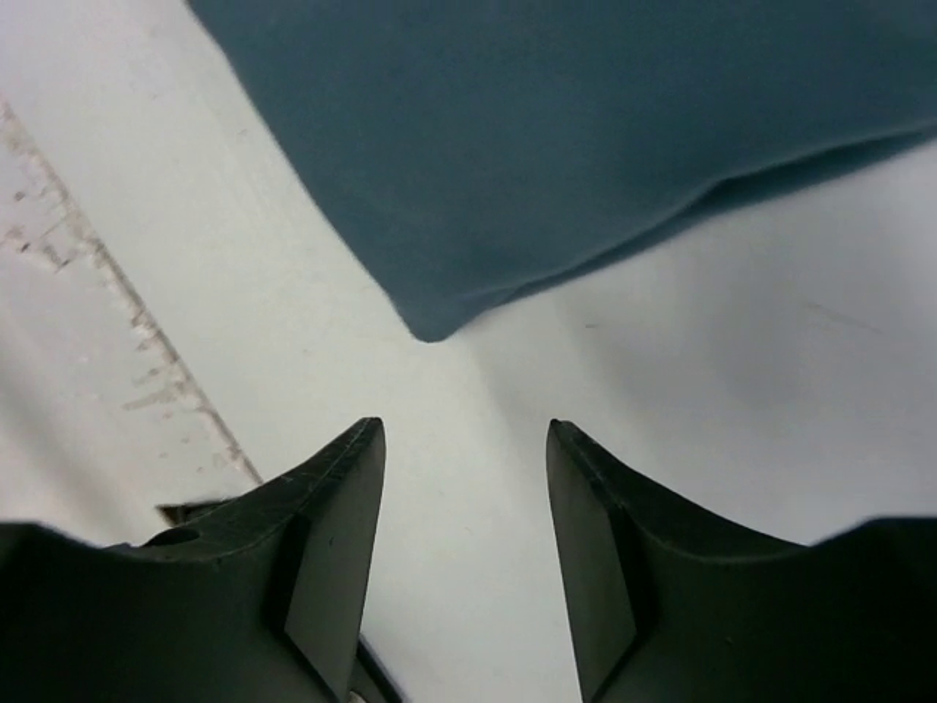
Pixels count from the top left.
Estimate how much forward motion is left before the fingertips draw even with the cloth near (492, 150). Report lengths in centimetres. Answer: Approx. 8.0 centimetres.
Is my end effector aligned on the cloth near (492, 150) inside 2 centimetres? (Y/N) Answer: N.
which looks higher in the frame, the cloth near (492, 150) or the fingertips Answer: The cloth near (492, 150).
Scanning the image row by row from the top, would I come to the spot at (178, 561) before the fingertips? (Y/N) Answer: N.
